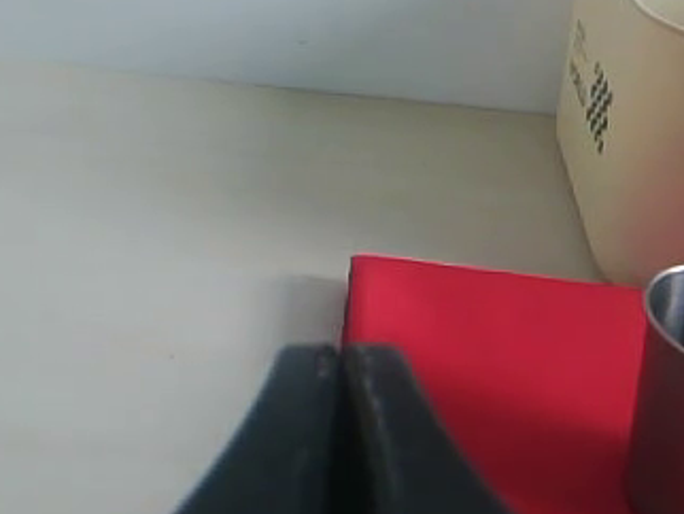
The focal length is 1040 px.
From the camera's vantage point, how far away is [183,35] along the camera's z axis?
67.8 cm

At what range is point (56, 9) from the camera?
67.2cm

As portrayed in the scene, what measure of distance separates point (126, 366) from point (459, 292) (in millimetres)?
153

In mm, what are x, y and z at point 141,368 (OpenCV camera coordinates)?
(-84, 46, 444)

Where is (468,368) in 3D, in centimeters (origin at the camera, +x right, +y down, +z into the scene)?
(5.3, 4.6, 44.4)

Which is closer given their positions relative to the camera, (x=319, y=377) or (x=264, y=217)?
(x=319, y=377)

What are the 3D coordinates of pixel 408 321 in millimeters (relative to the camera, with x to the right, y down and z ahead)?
(29, 28, 465)

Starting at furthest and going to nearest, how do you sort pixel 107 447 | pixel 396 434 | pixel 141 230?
pixel 141 230
pixel 107 447
pixel 396 434

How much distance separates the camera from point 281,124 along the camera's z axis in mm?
653

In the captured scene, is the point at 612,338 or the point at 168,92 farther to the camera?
the point at 168,92

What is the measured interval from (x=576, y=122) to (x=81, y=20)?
325 millimetres

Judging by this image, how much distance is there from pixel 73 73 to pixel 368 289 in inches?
12.24

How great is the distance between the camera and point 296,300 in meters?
0.494

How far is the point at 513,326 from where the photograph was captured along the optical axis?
0.471m

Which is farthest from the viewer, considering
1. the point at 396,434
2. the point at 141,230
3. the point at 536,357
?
the point at 141,230

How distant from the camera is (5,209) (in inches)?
21.18

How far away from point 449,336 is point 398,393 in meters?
0.358

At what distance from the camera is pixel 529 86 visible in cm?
69.2

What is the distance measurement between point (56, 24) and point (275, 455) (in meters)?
0.637

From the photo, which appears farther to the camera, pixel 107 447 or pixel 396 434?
pixel 107 447

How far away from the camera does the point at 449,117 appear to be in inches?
26.88

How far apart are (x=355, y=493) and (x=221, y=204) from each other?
46.9 cm

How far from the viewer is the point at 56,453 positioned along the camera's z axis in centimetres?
40.1
